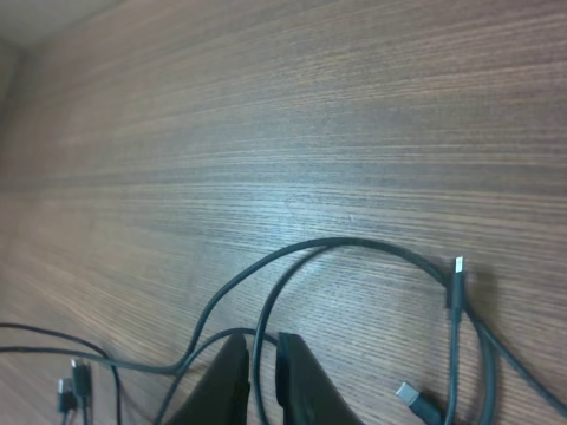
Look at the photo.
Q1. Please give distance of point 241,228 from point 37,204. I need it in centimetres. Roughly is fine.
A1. approximately 35 cm

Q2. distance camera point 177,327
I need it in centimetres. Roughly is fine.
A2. approximately 27 cm

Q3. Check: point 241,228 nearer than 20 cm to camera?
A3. no

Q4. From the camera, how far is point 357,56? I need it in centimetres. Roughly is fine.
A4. approximately 25 cm

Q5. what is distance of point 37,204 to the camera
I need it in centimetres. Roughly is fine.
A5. approximately 47 cm

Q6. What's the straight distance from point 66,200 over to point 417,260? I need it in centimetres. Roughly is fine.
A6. approximately 39 cm

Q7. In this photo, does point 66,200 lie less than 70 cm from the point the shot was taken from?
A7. yes

